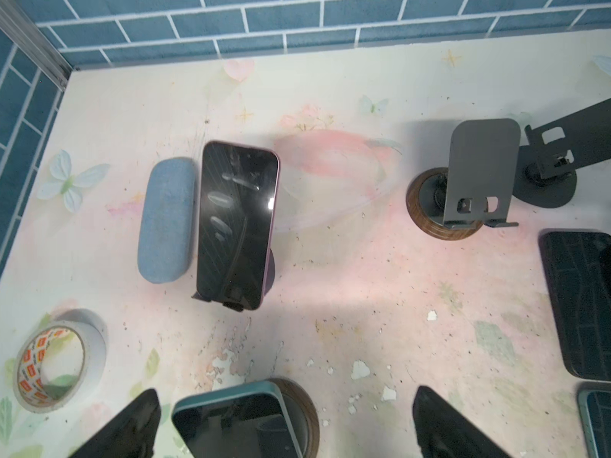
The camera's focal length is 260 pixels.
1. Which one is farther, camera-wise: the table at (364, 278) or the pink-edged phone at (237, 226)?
table
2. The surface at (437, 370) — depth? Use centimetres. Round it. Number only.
28
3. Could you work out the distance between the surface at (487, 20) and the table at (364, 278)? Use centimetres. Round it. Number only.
45
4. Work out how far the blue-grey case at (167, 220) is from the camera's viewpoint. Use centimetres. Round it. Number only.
31
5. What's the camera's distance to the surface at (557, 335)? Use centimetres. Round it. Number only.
29
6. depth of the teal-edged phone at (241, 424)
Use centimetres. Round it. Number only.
15
